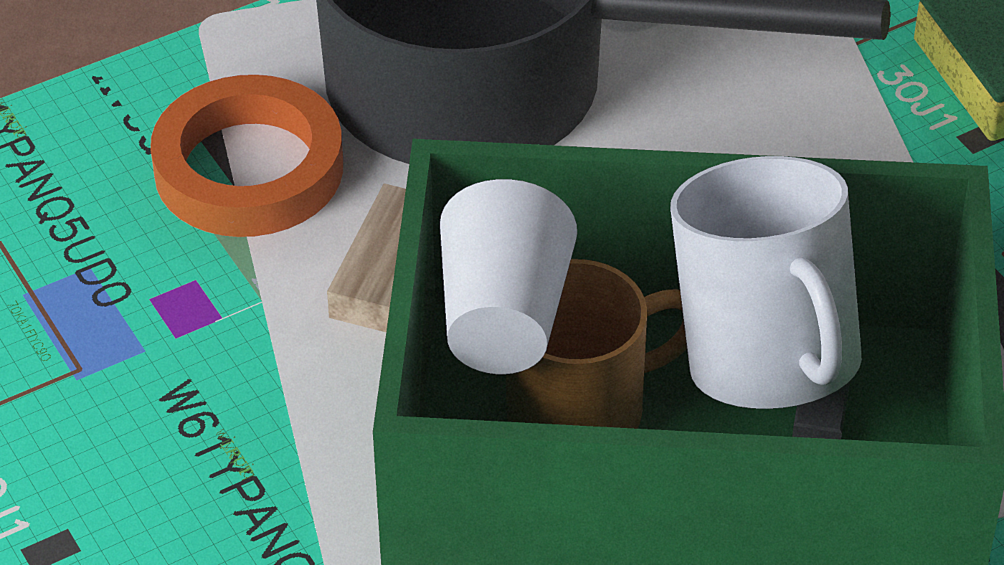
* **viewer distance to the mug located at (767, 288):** 4 feet.
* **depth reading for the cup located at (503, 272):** 4 feet.
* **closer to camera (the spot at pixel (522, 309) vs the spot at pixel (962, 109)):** The spot at pixel (522, 309).
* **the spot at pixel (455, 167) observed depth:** 5 feet.
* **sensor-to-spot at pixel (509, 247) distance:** 4 feet.
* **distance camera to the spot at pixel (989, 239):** 4 feet.
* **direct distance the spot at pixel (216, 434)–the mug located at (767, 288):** 1 foot.
